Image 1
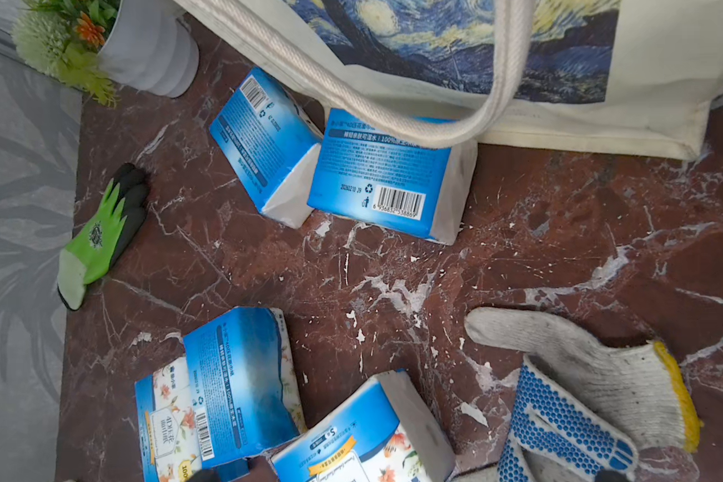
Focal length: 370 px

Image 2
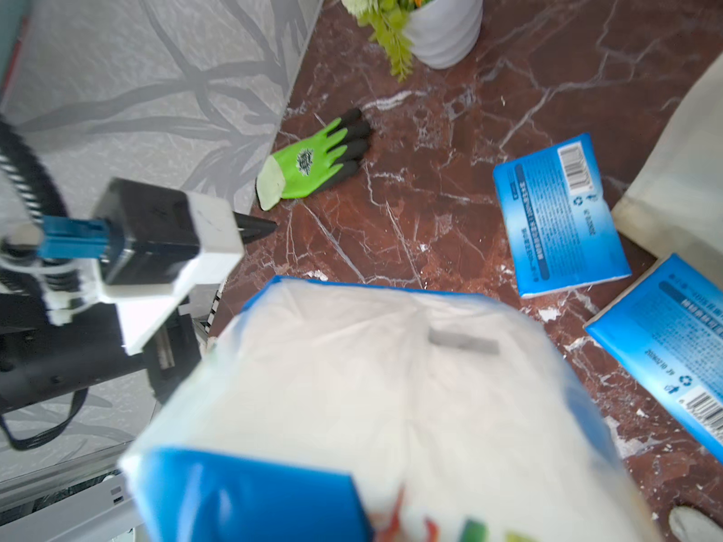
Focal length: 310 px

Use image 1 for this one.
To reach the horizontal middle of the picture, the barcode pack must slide right.
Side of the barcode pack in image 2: right.
